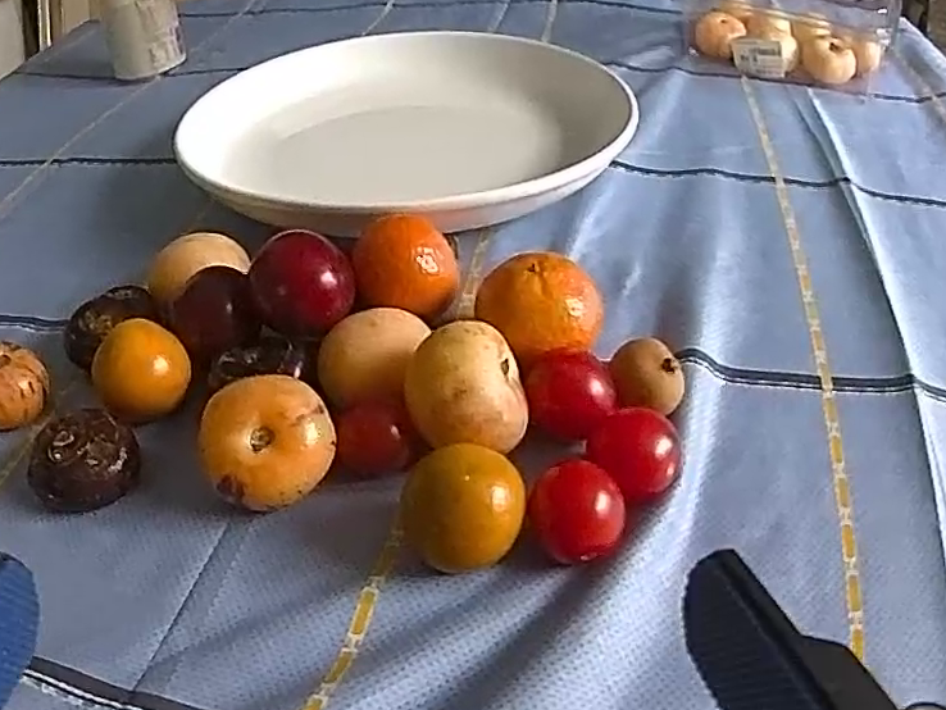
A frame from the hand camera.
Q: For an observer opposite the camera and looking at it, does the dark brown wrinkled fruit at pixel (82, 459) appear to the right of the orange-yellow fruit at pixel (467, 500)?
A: yes
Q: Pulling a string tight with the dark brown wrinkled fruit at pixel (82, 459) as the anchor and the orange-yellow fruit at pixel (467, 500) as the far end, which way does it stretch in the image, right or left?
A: right
